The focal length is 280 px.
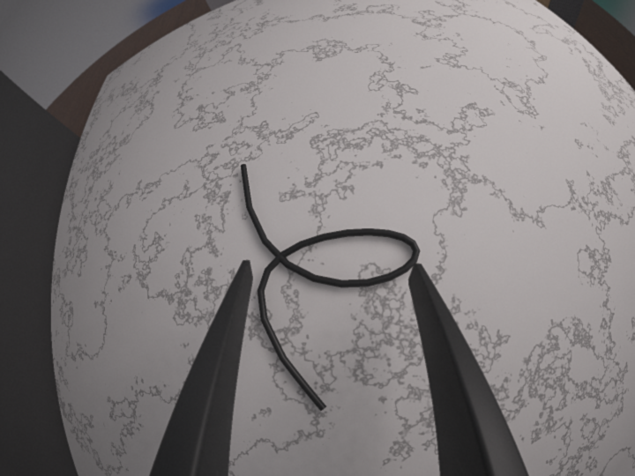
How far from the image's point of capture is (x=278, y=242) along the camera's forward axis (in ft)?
0.570

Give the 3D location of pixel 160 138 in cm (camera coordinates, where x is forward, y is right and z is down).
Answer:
(24.1, -16.2, -10.2)

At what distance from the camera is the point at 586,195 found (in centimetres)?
13.6

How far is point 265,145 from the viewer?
0.666 ft

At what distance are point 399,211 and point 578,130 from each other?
0.196m

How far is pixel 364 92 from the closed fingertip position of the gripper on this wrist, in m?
0.158

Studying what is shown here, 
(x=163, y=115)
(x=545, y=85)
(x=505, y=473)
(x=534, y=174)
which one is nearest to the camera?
(x=505, y=473)

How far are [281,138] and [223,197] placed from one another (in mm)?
63

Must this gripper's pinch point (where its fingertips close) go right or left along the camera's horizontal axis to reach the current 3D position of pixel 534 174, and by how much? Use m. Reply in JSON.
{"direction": "right", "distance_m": 0.148}

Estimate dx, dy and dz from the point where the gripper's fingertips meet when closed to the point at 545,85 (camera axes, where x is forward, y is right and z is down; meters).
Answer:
(0.050, 0.212, -0.162)

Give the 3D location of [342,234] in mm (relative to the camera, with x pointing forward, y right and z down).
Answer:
(162, 15, -2)

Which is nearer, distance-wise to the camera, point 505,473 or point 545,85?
point 505,473

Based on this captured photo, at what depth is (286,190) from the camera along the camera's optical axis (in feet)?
0.607

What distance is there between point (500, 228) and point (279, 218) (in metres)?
0.143

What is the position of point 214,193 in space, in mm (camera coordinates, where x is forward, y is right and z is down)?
(198, -78, -34)

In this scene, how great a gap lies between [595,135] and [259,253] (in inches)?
12.12

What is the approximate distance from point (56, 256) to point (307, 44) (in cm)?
38.6

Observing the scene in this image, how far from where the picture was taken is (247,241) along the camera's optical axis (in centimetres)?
17.8

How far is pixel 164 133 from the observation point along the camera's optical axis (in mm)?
242

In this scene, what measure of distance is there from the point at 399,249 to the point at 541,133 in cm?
16.0

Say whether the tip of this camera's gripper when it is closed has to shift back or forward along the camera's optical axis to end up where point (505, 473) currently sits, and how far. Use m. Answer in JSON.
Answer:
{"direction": "back", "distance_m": 0.081}

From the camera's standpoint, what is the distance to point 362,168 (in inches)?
7.04

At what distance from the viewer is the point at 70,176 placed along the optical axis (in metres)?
0.277

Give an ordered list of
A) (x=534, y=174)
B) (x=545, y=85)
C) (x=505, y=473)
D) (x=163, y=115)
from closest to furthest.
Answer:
(x=505, y=473), (x=534, y=174), (x=545, y=85), (x=163, y=115)

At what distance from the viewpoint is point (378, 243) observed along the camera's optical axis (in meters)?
0.160

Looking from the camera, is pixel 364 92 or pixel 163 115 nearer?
pixel 364 92
